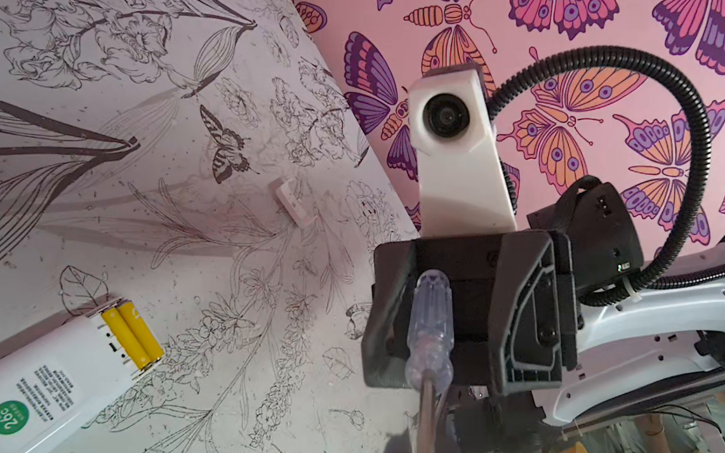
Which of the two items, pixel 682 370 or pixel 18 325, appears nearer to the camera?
pixel 18 325

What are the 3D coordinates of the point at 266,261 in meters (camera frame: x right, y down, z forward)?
(-0.097, 0.034, 0.469)

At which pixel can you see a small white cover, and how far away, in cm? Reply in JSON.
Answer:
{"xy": [292, 195], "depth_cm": 54.8}

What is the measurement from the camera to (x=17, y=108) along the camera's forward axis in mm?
342

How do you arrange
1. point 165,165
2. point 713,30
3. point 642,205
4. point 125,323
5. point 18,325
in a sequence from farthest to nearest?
point 642,205
point 713,30
point 165,165
point 125,323
point 18,325

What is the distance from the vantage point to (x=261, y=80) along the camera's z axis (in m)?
0.610

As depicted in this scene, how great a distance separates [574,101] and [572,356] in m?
0.623

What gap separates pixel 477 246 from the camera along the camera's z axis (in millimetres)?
201

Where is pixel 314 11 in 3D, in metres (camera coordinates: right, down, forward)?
(-0.088, -0.395, 0.854)

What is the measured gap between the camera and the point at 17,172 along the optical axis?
0.324 metres

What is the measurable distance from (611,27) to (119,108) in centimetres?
69.4

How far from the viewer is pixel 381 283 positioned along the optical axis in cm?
17.9

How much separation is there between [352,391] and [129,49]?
0.395 meters

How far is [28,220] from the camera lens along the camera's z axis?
1.036 ft

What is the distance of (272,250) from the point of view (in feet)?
1.583

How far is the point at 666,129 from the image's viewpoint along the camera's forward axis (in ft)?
2.136

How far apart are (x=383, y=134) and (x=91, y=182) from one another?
0.575m

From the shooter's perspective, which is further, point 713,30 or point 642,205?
point 642,205
